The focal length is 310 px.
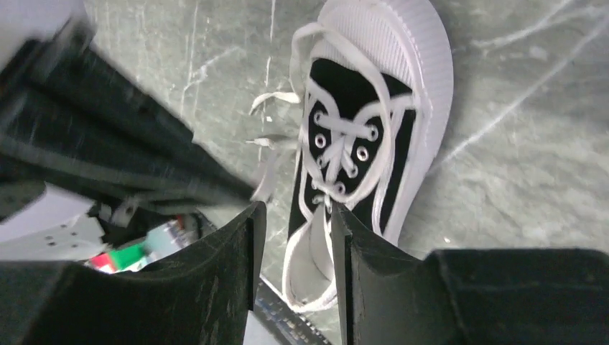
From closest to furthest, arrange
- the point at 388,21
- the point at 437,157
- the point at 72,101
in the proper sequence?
the point at 72,101, the point at 388,21, the point at 437,157

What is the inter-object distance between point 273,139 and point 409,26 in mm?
197

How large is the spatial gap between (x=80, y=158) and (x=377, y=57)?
6.20 inches

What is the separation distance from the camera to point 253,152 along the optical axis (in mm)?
367

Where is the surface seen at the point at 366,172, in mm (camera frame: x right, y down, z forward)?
(37, 1, 202)

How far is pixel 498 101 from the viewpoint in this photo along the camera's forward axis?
0.179m

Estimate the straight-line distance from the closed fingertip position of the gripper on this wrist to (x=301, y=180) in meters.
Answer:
0.079

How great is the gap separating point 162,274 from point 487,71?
0.623ft

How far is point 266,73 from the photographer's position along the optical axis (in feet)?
0.994

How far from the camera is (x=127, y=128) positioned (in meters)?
0.151

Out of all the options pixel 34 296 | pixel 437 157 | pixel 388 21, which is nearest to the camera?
pixel 34 296

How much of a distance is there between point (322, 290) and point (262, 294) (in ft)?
0.875

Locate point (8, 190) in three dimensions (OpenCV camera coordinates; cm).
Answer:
(-21.0, 1.4, 21.5)

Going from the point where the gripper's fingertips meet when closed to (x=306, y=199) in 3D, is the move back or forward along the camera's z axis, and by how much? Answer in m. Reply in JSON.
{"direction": "forward", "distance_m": 0.075}

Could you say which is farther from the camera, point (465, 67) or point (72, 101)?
point (465, 67)

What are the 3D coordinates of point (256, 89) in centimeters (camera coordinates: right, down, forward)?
(-5.5, -8.4, 32.1)

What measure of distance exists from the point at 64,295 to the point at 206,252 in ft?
0.179

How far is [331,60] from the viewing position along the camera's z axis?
0.647 feet

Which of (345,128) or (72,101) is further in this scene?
(345,128)

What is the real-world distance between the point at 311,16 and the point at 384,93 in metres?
0.108

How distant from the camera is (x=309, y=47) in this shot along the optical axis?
20.7cm

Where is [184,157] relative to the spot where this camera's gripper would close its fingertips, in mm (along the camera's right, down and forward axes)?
(-60, -26, 14)

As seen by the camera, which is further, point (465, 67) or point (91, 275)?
point (465, 67)

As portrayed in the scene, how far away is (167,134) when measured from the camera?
0.161 m

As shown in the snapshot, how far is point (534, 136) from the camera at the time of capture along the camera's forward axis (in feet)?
0.566

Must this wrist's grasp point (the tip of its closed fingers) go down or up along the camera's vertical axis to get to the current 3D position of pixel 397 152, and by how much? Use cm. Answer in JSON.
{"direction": "up", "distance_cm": 3.0}

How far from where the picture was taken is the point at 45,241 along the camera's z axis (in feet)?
1.402
